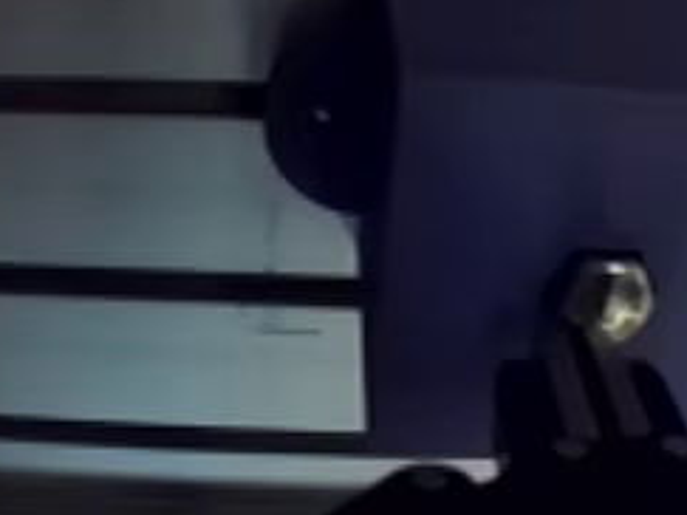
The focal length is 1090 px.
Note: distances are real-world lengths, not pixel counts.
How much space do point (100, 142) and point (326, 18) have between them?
6.0cm

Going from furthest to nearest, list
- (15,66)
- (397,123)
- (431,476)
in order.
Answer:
1. (15,66)
2. (397,123)
3. (431,476)

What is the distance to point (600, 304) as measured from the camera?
17.7 centimetres

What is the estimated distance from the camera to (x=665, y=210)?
17.3 cm

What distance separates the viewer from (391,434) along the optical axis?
198mm

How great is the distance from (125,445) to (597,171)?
0.175m

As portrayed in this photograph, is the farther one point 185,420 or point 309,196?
point 185,420

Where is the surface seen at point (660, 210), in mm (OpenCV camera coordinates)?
(52, -8, 173)

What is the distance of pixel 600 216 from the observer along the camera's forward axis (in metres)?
0.174

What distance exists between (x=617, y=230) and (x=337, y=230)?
3.71 inches

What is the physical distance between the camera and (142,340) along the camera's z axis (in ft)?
0.900

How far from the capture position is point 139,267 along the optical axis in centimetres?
26.2

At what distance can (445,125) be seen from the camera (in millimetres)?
165

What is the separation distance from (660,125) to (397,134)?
4.2cm

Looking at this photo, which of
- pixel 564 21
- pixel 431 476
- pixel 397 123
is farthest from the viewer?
pixel 564 21

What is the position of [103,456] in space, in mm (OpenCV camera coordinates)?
(-68, 56, 296)

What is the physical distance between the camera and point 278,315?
27.1cm

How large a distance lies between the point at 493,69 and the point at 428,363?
5.4 cm

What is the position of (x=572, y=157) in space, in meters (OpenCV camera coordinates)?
(0.036, -0.016, 0.168)

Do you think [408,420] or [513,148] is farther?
[408,420]

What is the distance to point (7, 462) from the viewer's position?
29.9cm

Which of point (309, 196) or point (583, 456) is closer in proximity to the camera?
point (583, 456)

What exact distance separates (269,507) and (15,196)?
116 mm
